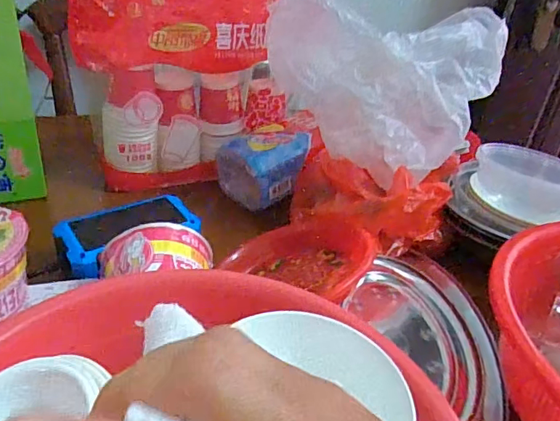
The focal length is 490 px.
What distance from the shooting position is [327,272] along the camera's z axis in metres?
0.468

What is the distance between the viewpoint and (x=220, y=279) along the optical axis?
370 mm

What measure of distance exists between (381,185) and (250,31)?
0.241 m

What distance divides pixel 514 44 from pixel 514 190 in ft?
2.091

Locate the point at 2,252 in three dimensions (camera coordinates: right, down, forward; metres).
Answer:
(-0.213, 0.032, 0.366)

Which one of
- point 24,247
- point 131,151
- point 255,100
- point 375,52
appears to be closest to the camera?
point 24,247

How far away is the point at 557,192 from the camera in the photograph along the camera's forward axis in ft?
1.809

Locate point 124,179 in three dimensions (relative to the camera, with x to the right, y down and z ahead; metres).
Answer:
(-0.200, -0.040, 0.620)

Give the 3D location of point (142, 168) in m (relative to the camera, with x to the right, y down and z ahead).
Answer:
(-0.177, -0.053, 0.623)

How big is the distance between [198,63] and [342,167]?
21.4 cm

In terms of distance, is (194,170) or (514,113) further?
(514,113)

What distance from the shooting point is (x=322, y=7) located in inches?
19.79

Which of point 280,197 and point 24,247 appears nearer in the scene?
point 24,247

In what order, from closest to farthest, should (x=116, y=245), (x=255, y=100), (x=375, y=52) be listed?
(x=116, y=245) → (x=375, y=52) → (x=255, y=100)

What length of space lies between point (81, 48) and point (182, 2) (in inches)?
4.92

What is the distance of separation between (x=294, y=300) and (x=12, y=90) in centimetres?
40.6

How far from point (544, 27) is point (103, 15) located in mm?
896

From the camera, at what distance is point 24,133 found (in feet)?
1.851

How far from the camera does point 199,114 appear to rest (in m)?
0.675

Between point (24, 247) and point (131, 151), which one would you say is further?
point (131, 151)

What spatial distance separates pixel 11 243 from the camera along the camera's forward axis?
0.375 m

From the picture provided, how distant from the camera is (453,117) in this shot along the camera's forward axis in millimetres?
498

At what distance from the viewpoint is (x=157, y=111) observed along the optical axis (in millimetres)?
596
